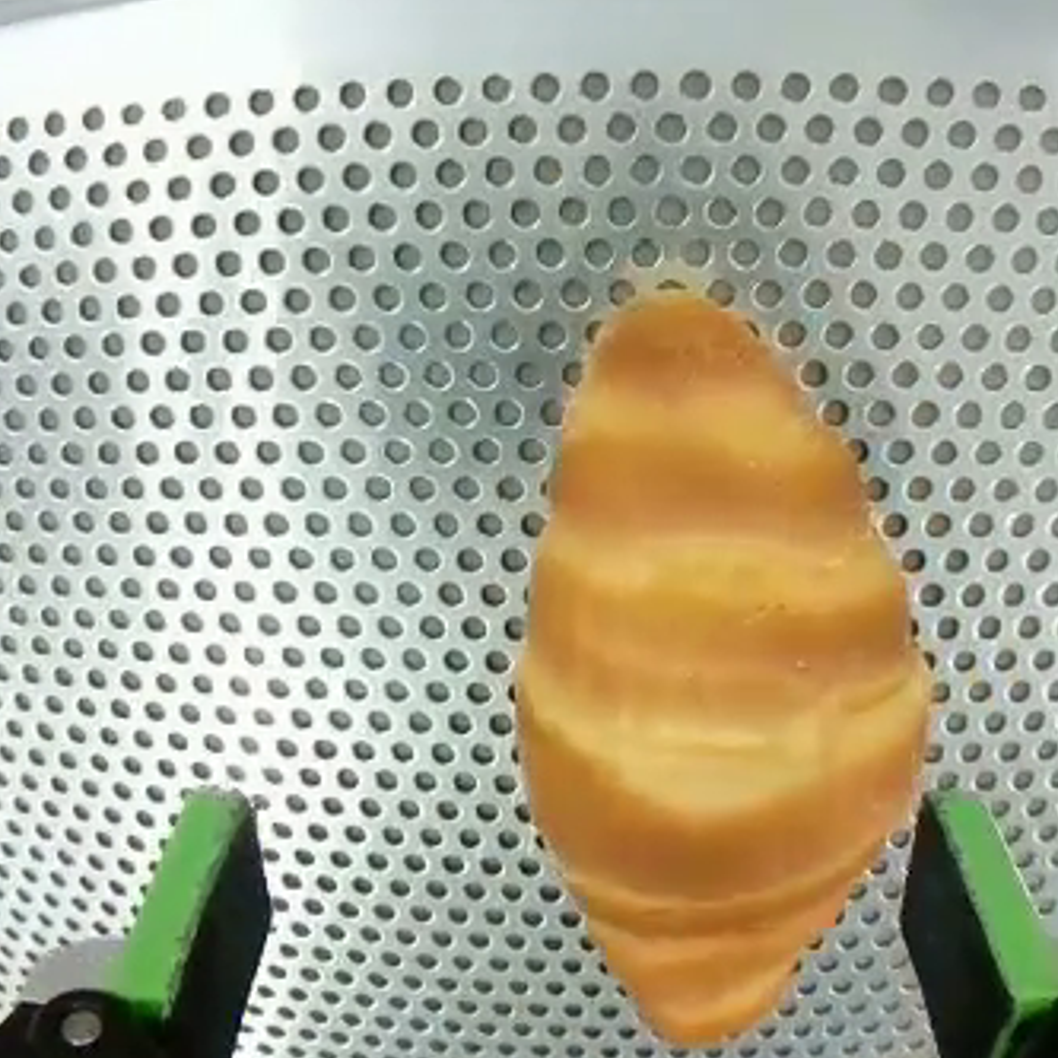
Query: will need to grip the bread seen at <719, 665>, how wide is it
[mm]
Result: 65 mm
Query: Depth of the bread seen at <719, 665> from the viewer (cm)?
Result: 16.7 cm
